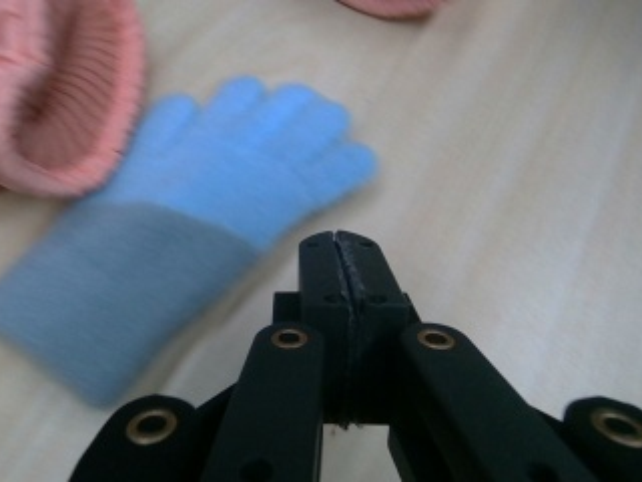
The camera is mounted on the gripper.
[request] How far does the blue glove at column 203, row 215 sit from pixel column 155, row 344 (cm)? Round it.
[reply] 4
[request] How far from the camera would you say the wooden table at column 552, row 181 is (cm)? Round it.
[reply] 16
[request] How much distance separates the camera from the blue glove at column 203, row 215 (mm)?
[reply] 140
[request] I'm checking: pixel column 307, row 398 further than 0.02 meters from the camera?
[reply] Yep
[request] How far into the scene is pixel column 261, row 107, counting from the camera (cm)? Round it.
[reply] 16
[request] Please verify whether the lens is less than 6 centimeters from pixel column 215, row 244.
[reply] Nope
